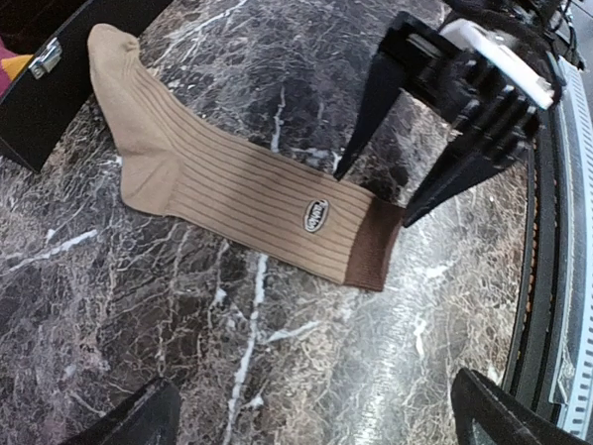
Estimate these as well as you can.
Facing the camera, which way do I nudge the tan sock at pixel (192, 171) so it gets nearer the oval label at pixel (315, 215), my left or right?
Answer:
left
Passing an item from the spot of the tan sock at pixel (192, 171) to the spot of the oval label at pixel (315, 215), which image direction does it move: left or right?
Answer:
right
